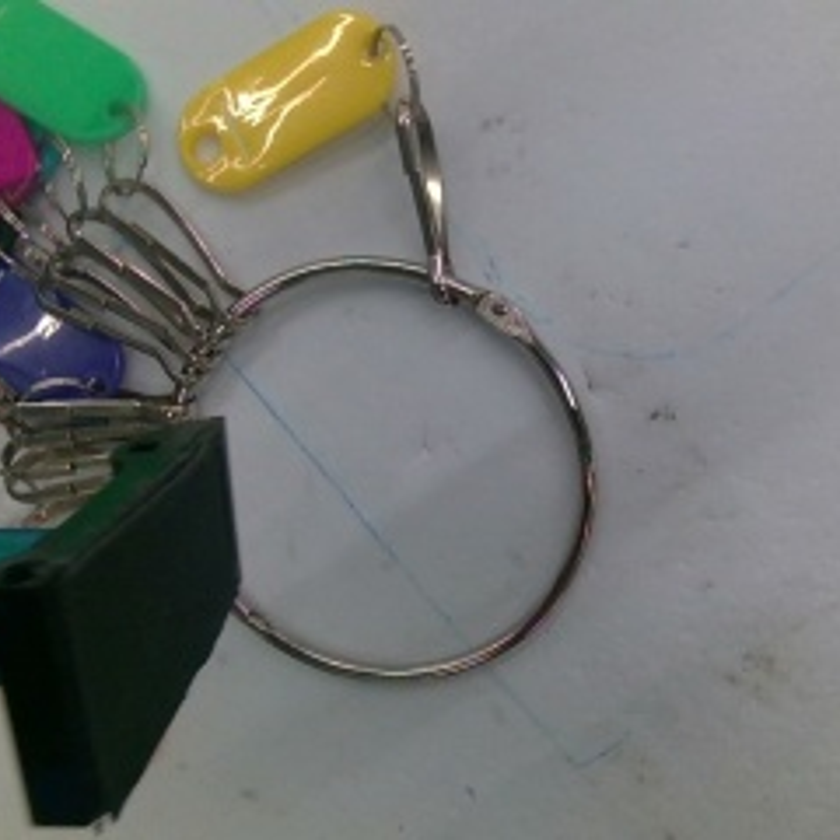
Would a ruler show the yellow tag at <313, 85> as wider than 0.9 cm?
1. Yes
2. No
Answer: 1
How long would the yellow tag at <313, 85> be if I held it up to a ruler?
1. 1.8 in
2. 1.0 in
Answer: 1
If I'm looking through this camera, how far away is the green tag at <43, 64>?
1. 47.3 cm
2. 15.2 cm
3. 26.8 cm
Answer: 2
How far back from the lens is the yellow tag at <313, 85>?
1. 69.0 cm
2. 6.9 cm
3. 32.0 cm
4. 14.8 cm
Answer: 4
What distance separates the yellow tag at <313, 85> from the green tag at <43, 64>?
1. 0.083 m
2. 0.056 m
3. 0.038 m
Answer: 2
